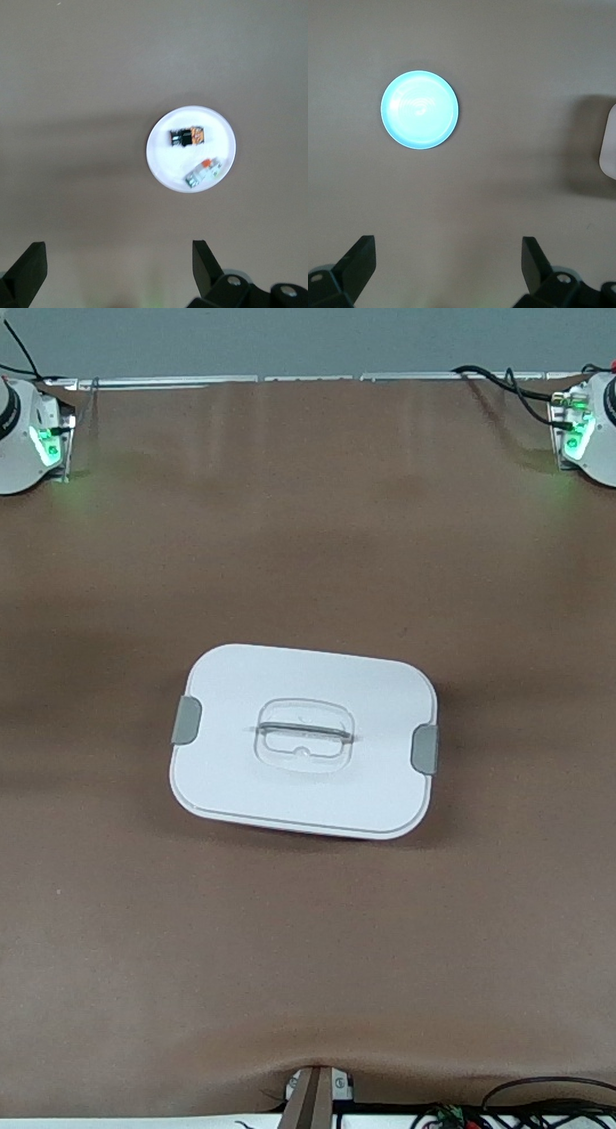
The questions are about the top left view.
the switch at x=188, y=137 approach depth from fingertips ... 35.2 cm.
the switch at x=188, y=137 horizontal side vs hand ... Right.
